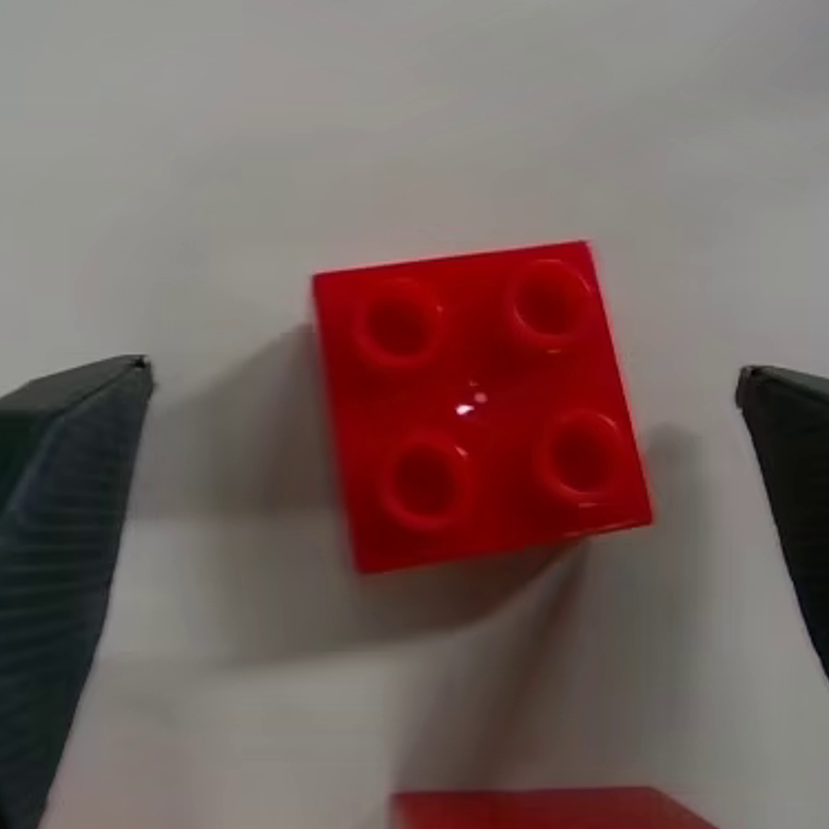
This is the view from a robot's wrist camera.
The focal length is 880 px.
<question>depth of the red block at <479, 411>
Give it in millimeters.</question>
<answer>Approximately 91 mm.</answer>
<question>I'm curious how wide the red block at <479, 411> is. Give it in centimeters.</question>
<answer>3.1 cm or so.</answer>
